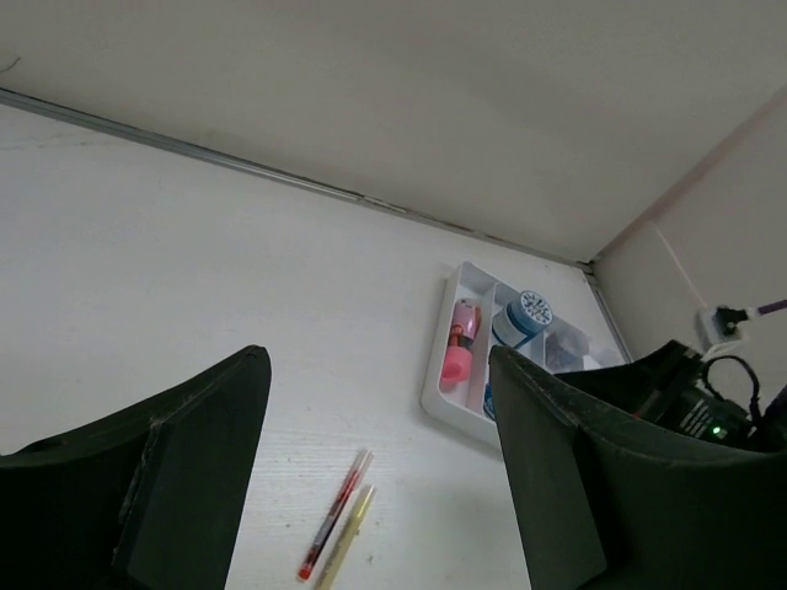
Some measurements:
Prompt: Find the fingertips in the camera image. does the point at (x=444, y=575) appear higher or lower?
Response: The point at (x=444, y=575) is lower in the camera image.

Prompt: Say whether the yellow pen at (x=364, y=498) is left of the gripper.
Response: Yes

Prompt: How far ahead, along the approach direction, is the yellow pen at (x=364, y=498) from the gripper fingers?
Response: Looks like 73 mm.

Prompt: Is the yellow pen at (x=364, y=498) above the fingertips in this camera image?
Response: No.

